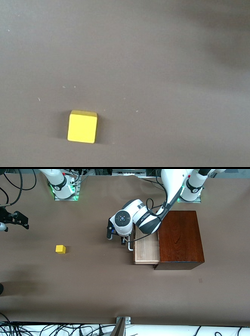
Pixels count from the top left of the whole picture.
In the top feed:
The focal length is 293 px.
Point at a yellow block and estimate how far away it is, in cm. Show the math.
Position in the image: (83, 127)
Opposite edges: (68, 125), (97, 128)
Size in the image = sqrt((97 - 68)^2 + (128 - 125)^2) = 29 px
Real size ≈ 5.0 cm
Depth = focal length * real size / size in the image = 293 * 5.0 / 29 = 50.5 cm
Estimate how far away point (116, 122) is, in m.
0.578
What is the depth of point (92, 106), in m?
0.575
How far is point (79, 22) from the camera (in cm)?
55.5
